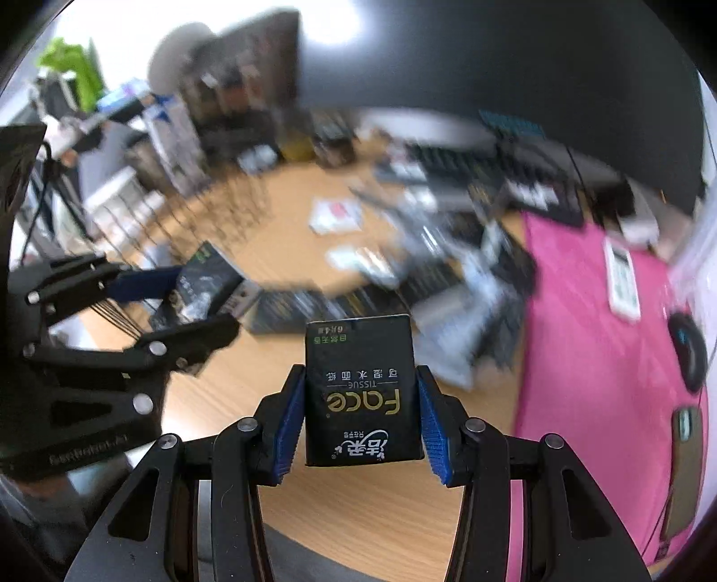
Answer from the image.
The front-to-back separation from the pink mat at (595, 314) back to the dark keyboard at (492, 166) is 0.128 m.
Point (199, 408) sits 0.207 m from the camera.
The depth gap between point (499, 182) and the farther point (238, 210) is 0.102 m.
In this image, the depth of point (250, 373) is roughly 0.225 m.
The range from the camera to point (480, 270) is 0.240 m.
